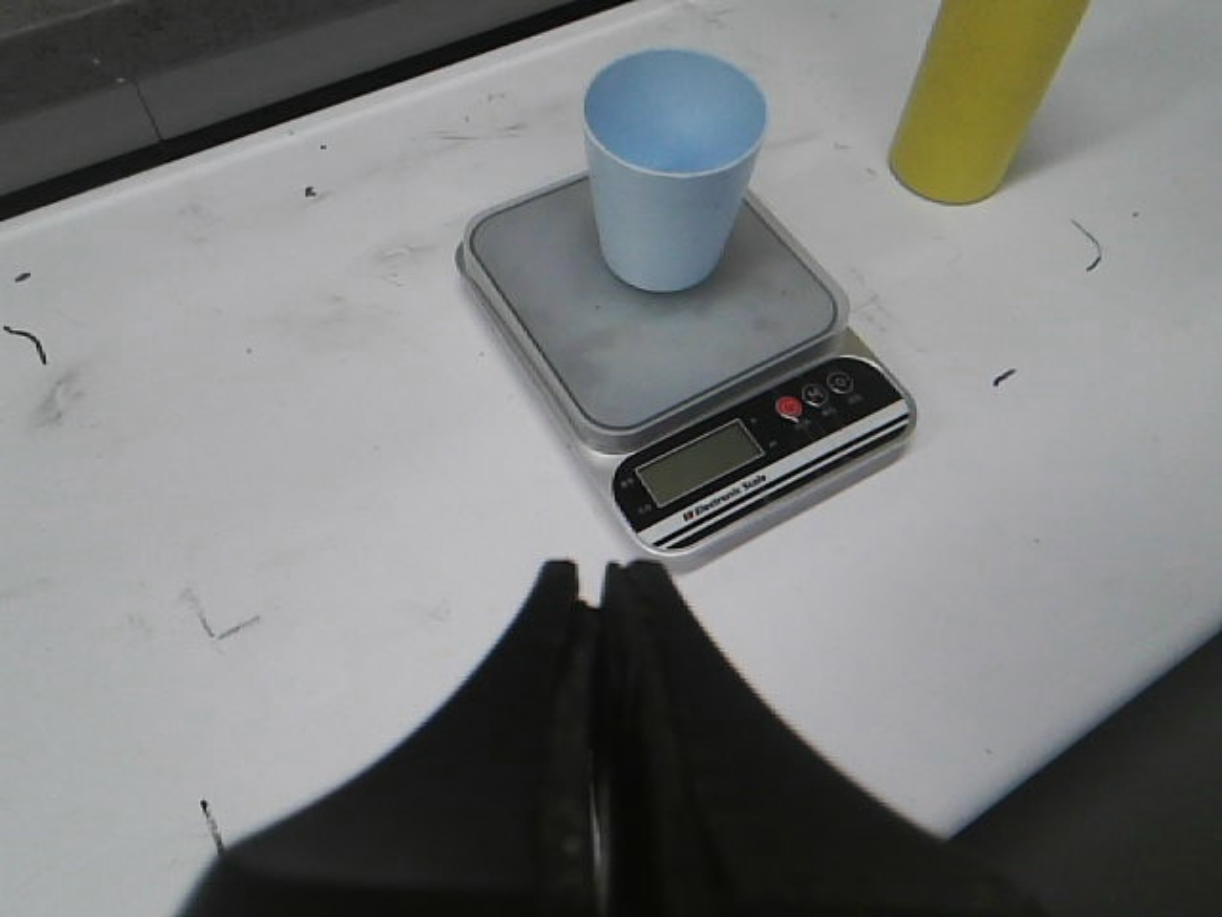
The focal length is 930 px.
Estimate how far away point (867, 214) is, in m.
0.515
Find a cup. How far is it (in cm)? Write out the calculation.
Location: (676, 115)
Endpoints: (674, 50), (674, 291)
Size in pixels = 291 − 50 = 241 px
Real size ≈ 10.1 cm
Distance from the camera = focal length × real size / size in pixels = 930 × 10.1 / 241 = 39.0 cm
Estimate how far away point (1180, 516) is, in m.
0.415
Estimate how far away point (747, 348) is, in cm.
41.7
